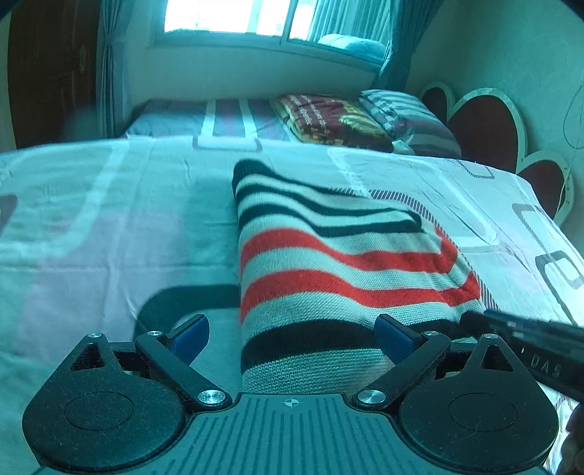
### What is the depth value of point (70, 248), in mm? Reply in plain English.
Estimated at 198 millimetres.

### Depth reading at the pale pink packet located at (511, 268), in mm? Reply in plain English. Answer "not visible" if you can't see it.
not visible

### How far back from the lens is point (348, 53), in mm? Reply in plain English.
1516 millimetres from the camera.

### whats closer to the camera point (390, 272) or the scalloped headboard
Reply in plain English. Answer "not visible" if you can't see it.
Point (390, 272) is nearer the lens.

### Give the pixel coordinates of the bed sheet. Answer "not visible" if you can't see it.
(109, 234)

